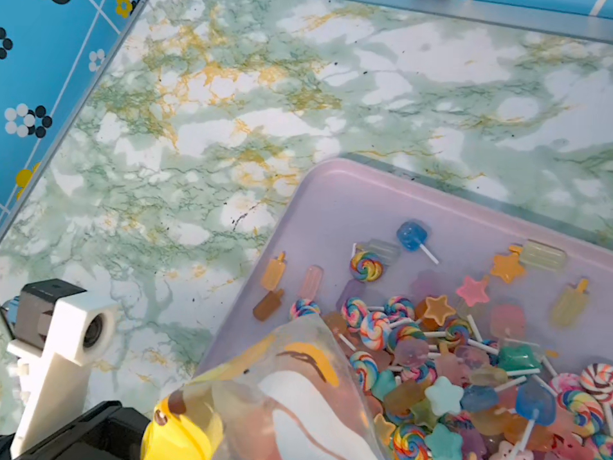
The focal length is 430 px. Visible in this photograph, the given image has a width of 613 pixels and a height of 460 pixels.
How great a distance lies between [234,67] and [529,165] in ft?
1.023

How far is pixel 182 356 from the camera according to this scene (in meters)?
0.399

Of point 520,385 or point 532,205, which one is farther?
point 532,205

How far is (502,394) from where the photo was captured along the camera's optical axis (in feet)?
1.015

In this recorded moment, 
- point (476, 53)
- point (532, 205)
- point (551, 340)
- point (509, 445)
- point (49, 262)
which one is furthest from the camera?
point (49, 262)

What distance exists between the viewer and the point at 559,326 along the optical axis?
35.0 cm

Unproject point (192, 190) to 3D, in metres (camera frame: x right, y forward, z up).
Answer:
(-0.128, 0.465, 0.041)

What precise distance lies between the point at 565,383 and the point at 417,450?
10.8cm

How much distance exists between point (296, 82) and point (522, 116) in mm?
209

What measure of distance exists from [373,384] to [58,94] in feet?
1.933

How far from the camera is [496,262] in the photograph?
0.373 meters

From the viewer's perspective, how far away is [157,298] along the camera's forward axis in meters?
0.427

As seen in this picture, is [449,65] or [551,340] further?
[449,65]

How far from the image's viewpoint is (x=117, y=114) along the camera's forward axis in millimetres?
535

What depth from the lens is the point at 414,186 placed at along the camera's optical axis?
1.317 ft

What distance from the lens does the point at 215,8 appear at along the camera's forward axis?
21.91 inches

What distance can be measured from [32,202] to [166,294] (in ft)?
0.873

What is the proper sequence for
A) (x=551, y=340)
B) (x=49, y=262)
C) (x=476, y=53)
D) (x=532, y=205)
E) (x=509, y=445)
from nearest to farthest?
(x=509, y=445) < (x=551, y=340) < (x=532, y=205) < (x=476, y=53) < (x=49, y=262)

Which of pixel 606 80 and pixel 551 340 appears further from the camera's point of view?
pixel 606 80

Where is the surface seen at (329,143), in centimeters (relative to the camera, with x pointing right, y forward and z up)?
(1.8, 45.0, 7.9)

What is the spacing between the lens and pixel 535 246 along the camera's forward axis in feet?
1.218

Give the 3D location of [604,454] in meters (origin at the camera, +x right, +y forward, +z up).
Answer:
(0.173, 0.300, -0.129)

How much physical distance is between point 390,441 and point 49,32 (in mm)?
636
